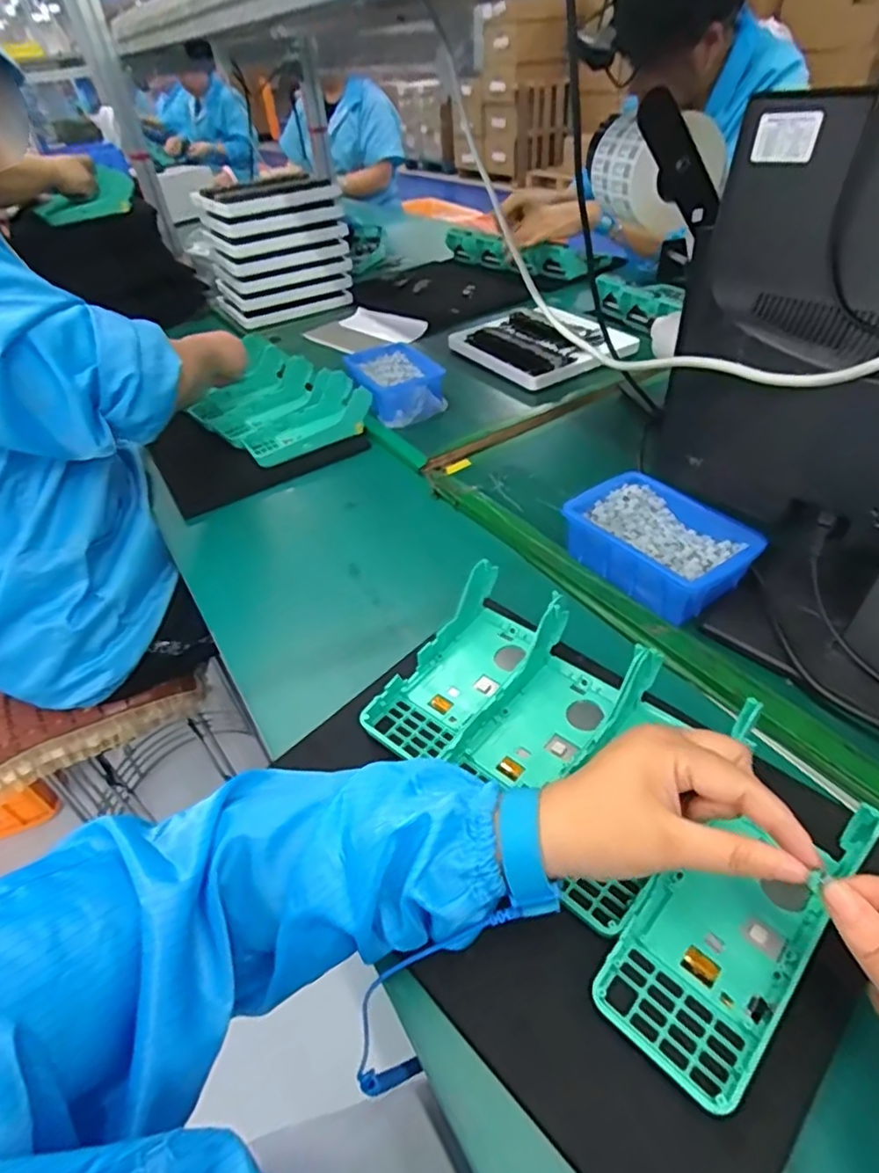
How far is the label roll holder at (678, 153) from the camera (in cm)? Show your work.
Endpoints: (646, 93), (702, 228)
True size: about 13.2 cm
Apparent size = sqrt((702 - 646)^2 + (228 - 93)^2) = 146 px
Focal length: about 600 px
Depth = focal length * true size / apparent size = 600 * 13.2 / 146 = 54.2 cm
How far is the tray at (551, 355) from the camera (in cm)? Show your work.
Endpoints: (448, 336), (639, 343)
True size: about 30.2 cm
Apparent size = sqrt((639 - 448)^2 + (343 - 336)^2) = 191 px
Depth = focal length * true size / apparent size = 600 * 30.2 / 191 = 94.9 cm
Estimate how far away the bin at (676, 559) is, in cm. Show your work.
Endpoints: (585, 490), (732, 589)
True size: about 15.8 cm
Apparent size = sqrt((732 - 585)^2 + (589 - 490)^2) = 177 px
Depth = focal length * true size / apparent size = 600 * 15.8 / 177 = 53.6 cm
